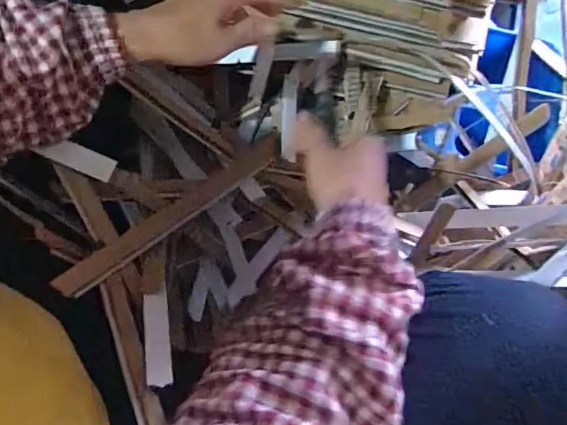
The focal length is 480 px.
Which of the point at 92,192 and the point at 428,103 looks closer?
the point at 92,192

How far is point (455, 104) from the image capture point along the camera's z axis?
1.764 feet

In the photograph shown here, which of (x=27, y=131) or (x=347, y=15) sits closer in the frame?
(x=27, y=131)

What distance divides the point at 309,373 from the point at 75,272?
206mm

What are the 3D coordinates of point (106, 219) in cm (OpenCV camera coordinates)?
(-14.7, 0.6, 40.3)

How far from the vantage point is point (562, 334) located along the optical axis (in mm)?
289

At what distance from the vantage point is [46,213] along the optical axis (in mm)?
386

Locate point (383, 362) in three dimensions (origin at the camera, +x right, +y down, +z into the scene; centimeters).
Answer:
(5.5, 8.2, 26.5)

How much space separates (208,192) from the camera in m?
0.453

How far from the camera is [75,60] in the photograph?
0.337m

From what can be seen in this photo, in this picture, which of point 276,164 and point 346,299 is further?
point 276,164

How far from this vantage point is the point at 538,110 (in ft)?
1.800

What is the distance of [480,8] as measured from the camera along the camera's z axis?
1.477 feet

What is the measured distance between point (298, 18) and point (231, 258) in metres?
0.268

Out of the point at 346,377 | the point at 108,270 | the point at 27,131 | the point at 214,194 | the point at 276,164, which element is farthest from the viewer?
the point at 276,164

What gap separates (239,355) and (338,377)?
0.065 m

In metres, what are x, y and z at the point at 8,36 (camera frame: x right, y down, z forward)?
(-0.174, -0.111, 0.306)

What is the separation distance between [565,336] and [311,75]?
1.185 ft

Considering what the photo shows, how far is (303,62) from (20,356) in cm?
40.2

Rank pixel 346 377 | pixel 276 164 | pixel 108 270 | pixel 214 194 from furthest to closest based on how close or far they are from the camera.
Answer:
1. pixel 276 164
2. pixel 214 194
3. pixel 108 270
4. pixel 346 377

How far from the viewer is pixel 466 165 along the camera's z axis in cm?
56.5

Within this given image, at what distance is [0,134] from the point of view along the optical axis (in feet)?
1.033

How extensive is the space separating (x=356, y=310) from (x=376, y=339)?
19 millimetres
